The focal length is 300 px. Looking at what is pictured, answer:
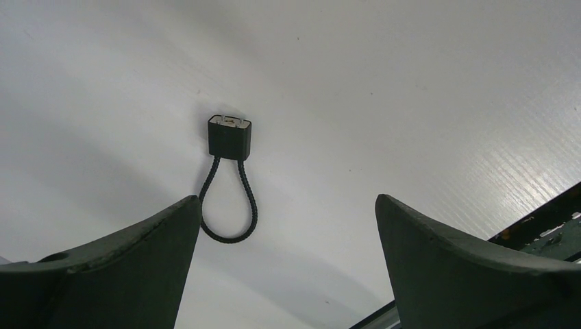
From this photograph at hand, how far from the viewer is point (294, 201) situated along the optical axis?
0.926ft

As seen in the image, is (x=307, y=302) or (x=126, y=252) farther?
(x=307, y=302)

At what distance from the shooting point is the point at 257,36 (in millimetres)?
218

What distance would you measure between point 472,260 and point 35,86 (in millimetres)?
341

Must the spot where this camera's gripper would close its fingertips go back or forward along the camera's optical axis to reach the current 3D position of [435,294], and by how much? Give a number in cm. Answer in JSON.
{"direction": "back", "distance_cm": 6.1}

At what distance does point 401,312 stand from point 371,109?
157mm

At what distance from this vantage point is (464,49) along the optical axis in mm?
207

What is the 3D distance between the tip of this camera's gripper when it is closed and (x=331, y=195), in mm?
131

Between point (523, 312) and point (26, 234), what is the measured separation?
46.3 centimetres

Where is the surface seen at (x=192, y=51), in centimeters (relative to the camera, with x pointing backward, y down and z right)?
(-22.8, -8.9, -7.8)

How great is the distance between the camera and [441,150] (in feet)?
0.797

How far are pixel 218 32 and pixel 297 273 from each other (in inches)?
9.90

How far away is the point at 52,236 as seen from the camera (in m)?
0.342

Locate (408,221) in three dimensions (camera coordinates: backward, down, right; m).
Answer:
(-0.109, 0.021, 0.043)

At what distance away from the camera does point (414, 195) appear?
265 millimetres

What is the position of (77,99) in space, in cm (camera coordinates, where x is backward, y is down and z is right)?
(-25.8, -5.8, -19.1)

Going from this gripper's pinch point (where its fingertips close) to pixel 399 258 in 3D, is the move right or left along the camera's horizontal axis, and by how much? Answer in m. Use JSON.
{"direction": "right", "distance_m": 0.045}

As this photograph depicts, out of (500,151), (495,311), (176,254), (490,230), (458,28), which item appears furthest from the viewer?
(490,230)

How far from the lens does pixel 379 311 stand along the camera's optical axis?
34.0 cm

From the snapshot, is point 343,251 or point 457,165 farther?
point 343,251

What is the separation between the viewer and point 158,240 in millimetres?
101

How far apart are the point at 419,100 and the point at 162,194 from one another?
9.95 inches

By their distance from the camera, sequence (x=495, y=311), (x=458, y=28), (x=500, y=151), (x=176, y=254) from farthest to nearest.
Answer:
(x=500, y=151) → (x=458, y=28) → (x=176, y=254) → (x=495, y=311)

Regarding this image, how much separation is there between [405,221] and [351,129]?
0.142 metres

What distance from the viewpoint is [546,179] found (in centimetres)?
24.5

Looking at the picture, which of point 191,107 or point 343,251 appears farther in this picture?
point 343,251

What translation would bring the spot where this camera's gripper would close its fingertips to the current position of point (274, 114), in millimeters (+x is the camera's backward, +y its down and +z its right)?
(-95, -60, -13)
